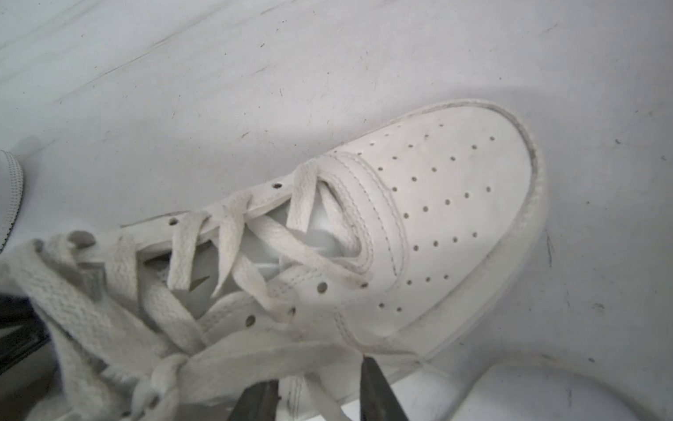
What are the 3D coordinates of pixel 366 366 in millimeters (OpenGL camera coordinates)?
(9, -44, -91)

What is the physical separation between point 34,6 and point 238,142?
16.55 inches

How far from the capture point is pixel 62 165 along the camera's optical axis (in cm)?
26.2

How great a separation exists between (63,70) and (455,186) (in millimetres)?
414

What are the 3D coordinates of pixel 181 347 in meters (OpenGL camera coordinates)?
(-0.048, -0.039, -0.089)

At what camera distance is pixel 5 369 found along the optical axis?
0.107m

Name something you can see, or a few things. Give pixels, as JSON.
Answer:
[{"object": "lace knot", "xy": [165, 373]}]

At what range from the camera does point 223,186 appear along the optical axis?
0.207 meters

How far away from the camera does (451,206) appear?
120 millimetres

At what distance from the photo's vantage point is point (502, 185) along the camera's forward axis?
0.401 feet

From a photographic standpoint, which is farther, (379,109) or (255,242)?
(379,109)

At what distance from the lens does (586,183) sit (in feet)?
0.507

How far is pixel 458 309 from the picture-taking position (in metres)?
0.122

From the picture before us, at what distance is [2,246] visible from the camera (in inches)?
10.11

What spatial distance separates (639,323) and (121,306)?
20.2cm

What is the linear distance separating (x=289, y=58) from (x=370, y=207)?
0.522 feet

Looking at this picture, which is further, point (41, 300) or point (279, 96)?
point (279, 96)
